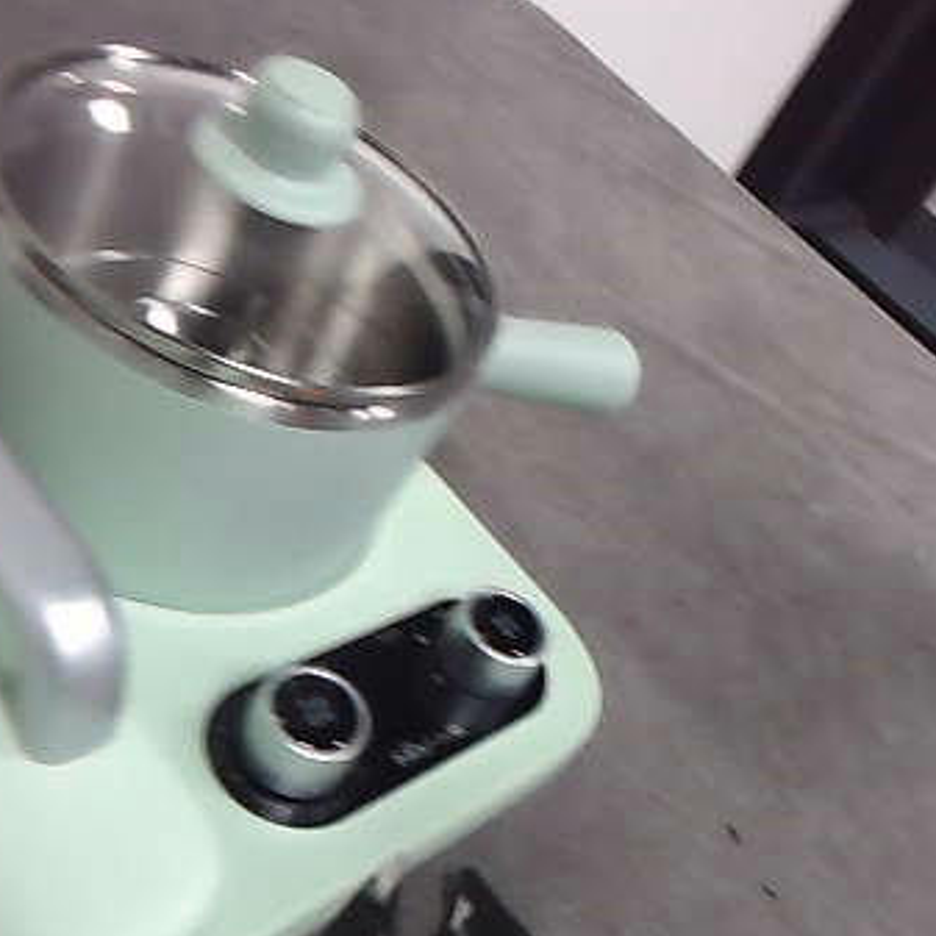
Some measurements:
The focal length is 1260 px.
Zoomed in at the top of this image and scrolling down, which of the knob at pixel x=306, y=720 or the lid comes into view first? the lid
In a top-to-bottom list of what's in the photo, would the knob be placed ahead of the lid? no
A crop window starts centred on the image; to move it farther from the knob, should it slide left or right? right
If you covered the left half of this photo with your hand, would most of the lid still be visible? no
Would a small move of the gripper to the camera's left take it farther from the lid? no
